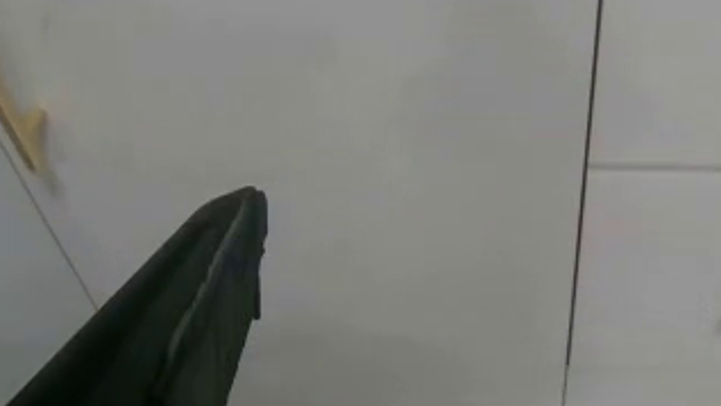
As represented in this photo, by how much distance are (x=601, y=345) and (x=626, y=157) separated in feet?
0.598

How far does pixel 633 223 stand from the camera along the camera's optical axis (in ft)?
1.478

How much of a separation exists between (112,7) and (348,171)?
0.151m

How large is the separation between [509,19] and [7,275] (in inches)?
16.09

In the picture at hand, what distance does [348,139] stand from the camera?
44.3cm

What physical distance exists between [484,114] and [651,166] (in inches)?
4.15

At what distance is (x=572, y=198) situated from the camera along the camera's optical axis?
0.444 m

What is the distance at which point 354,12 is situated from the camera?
38.5cm

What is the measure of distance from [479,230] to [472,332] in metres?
0.108

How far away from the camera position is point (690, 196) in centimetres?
42.8

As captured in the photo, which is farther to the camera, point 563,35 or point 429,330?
point 429,330

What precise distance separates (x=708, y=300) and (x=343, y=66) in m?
0.298

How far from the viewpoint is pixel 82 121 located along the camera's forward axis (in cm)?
46.7

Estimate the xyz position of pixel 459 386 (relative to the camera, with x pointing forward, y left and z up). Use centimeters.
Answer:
(60.1, -8.1, -15.0)

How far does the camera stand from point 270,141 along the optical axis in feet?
1.490

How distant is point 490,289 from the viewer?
513 millimetres

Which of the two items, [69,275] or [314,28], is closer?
[314,28]

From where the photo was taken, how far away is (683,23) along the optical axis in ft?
1.163

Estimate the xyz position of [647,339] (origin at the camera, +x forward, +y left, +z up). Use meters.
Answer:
(0.526, -0.213, -0.101)

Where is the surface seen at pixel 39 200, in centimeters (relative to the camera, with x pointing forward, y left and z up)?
(52.2, 20.3, 0.1)
